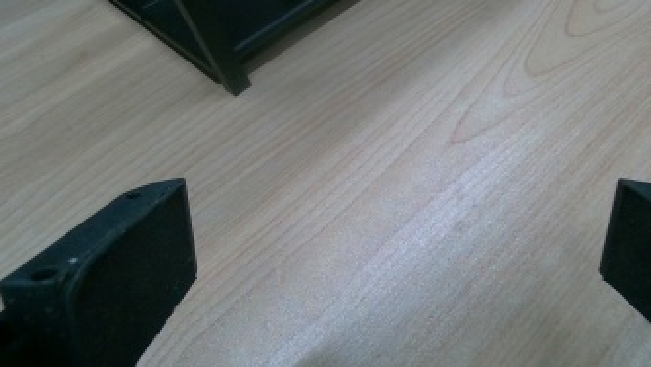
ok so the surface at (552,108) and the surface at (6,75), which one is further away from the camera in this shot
The surface at (6,75).
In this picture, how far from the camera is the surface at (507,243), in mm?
Approximately 111 millimeters.
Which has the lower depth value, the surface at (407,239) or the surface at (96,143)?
The surface at (407,239).
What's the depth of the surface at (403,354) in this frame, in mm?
Approximately 100 millimeters.
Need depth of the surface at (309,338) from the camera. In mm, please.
Approximately 108 millimeters.
